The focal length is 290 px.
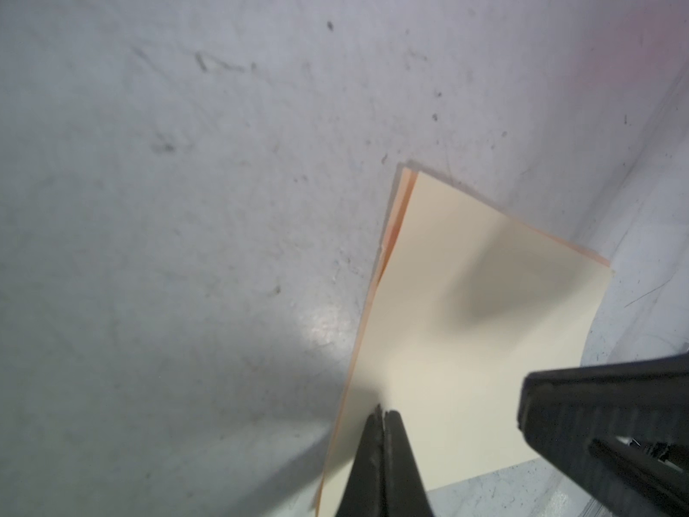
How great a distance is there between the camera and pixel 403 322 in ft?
0.27

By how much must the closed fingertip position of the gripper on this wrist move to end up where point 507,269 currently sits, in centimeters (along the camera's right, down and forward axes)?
(4.8, -4.7, 0.1)

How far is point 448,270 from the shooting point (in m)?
0.08

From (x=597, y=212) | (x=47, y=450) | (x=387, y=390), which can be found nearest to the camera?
(x=47, y=450)

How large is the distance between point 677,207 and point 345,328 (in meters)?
0.23

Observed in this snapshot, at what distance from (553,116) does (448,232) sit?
5.3 centimetres

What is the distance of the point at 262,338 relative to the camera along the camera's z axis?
0.06m

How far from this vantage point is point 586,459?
2.78 inches

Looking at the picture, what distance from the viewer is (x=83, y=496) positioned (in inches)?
2.25

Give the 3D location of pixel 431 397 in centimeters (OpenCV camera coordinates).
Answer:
(3.0, 4.4, 9.7)

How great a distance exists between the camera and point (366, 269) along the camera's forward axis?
0.233 feet

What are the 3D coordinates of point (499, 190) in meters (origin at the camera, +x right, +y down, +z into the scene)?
(0.048, -0.020, 0.085)

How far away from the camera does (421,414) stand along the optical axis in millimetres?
96

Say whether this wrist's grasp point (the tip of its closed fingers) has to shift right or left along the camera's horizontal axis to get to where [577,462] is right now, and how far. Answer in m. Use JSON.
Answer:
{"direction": "right", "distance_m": 0.054}

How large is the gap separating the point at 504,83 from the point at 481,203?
3.1cm

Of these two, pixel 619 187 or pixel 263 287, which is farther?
pixel 619 187

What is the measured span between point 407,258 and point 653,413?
6.5cm

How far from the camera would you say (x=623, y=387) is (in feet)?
0.22

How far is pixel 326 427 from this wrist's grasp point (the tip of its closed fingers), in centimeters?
2.3

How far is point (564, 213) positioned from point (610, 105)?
4.1cm

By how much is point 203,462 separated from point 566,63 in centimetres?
14.0

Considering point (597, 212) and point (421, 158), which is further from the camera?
point (597, 212)

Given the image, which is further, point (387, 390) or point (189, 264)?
point (387, 390)

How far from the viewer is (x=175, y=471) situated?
63mm

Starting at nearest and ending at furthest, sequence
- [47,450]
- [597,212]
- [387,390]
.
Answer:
[47,450] < [387,390] < [597,212]

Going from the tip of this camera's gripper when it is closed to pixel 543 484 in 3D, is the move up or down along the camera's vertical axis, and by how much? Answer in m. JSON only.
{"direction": "down", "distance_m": 0.084}

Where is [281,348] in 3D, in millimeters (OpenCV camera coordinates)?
(-14, 19, 67)
